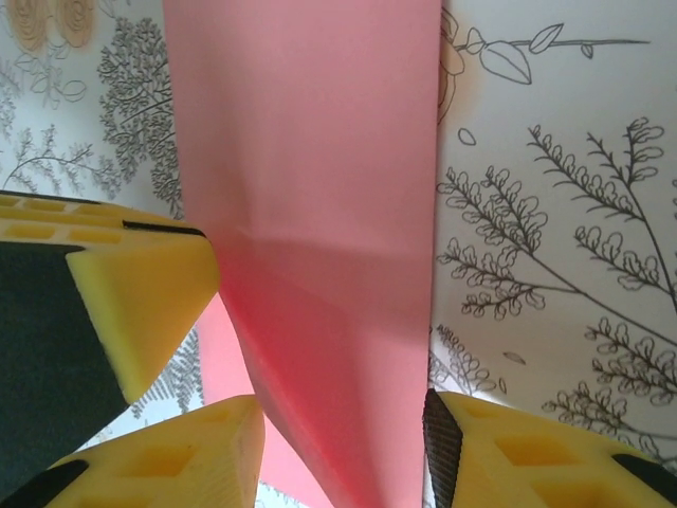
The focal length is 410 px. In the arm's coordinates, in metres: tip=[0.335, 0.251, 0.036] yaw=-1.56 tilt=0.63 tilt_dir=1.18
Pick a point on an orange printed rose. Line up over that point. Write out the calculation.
Orange printed rose: pixel (74, 23)
Spot straight below the gripper: (393, 368)
Offset right in the picture: about -0.140 m
Offset up in the picture: about 0.113 m
Picture right, in the arm's axes = (cos(yaw), sin(yaw)) = (cos(-1.56), sin(-1.56)) = (0.011, -1.000)
Picture up, in the arm's axes = (-sin(yaw), cos(yaw)) = (1.000, 0.011)
Move = offset right * picture right + offset up * picture up = -0.140 * (0.011, -1.000) + 0.113 * (1.000, 0.011) = (0.111, 0.141) m
New position = tip + move = (0.335, 0.251) + (0.111, 0.141) = (0.446, 0.392) m
Distance to move = sqrt(0.111^2 + 0.141^2) = 0.179 m
Lined up to begin with (within 0.02 m)? 0.179 >= 0.02, so no
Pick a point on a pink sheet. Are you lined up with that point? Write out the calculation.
Pink sheet: pixel (307, 100)
Spot straight below the gripper: (393, 368)
Offset right in the picture: about -0.025 m
Offset up in the picture: about 0.071 m
Picture right, in the arm's axes = (cos(yaw), sin(yaw)) = (cos(-1.56), sin(-1.56)) = (0.011, -1.000)
Picture up, in the arm's axes = (-sin(yaw), cos(yaw)) = (1.000, 0.011)
Move = offset right * picture right + offset up * picture up = -0.025 * (0.011, -1.000) + 0.071 * (1.000, 0.011) = (0.071, 0.026) m
New position = tip + move = (0.335, 0.251) + (0.071, 0.026) = (0.406, 0.277) m
Distance to move = sqrt(0.071^2 + 0.026^2) = 0.076 m
Lined up (within 0.02 m)? 0.076 >= 0.02, so no
